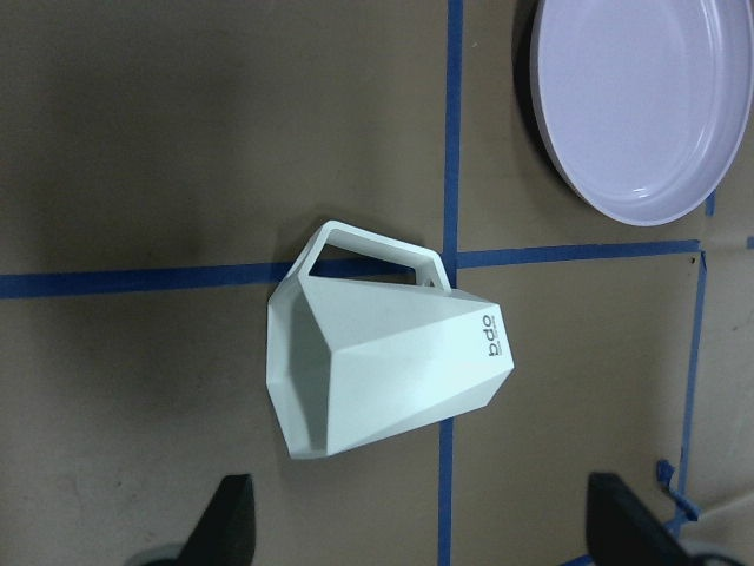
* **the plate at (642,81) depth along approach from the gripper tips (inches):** 8.7
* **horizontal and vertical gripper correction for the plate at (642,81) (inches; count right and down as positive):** +6.4, -6.7
